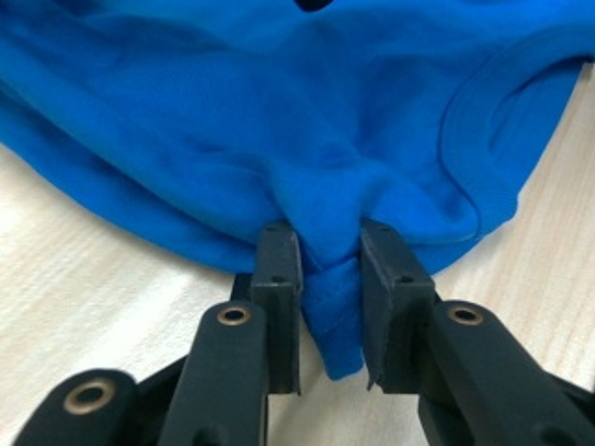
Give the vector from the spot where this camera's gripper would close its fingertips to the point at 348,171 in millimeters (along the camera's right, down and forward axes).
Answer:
(7, -22, 5)

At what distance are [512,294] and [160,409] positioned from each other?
0.11 m

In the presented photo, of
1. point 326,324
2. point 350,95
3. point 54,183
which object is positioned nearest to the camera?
point 326,324

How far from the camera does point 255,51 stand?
0.526ft

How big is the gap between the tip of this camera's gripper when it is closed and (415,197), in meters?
0.03

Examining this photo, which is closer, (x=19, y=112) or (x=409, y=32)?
(x=19, y=112)

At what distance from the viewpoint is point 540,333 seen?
118 millimetres

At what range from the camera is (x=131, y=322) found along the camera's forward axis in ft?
0.36

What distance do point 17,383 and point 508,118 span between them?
0.18 metres

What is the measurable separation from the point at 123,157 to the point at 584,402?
114mm

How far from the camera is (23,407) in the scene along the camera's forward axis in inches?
3.83

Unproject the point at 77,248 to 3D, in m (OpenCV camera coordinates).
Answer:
(-0.067, 0.008, 0.121)

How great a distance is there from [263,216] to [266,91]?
0.187ft

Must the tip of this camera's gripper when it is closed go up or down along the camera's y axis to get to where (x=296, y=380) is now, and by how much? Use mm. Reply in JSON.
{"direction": "down", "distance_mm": 23}

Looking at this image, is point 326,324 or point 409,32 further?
point 409,32

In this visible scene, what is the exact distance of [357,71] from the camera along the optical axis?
0.16m

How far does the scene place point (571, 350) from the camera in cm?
11.6

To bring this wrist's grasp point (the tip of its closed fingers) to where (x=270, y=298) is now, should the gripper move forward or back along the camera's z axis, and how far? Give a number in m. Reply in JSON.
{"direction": "back", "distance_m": 0.040}

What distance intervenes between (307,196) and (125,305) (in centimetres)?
6.0

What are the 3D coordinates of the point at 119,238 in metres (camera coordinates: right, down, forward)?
(-0.049, 0.004, 0.110)

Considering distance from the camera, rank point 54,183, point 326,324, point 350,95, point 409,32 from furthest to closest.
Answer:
point 409,32
point 350,95
point 54,183
point 326,324

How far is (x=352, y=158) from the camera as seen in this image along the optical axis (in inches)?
5.02

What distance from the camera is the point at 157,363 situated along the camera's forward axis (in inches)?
4.15

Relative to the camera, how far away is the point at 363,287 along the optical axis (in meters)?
0.09

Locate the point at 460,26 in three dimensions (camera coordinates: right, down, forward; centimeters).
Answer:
(7.3, -8.8, 18.1)

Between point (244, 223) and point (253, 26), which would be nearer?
point (244, 223)

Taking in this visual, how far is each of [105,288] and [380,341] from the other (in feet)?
0.26
